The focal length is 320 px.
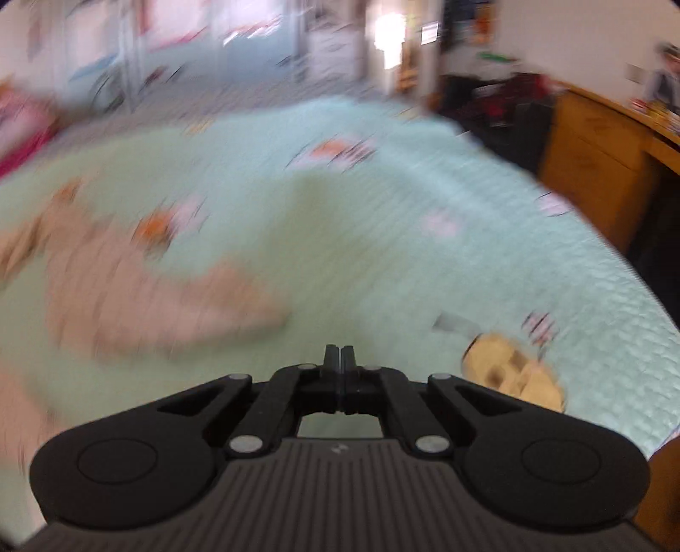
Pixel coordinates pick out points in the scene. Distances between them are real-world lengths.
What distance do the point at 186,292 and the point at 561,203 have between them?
0.479 meters

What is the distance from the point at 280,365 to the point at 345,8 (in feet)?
9.659

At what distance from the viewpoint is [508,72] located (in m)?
1.393

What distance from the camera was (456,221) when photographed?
34.3 centimetres

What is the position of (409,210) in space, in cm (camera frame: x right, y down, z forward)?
(8.0, -7.6, 35.7)

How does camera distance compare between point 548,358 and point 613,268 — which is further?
point 613,268

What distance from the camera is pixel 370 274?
0.888 ft

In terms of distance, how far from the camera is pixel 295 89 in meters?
1.145

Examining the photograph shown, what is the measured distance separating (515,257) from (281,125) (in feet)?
1.913

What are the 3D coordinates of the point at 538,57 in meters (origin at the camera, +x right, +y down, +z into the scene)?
(1.176, -1.302, 1.267)

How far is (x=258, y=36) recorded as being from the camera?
5.609 feet

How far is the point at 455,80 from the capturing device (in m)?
1.354

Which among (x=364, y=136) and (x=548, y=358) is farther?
(x=364, y=136)

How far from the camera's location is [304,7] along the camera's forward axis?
1.628 meters

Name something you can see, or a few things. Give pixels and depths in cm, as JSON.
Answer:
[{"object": "bedspread", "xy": [514, 378], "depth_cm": 18.5}, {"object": "garment", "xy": [140, 293], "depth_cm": 24.4}]

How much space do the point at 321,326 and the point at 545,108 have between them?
1228 millimetres

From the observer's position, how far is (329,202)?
1.203 feet

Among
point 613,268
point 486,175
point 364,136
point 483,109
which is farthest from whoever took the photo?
point 483,109
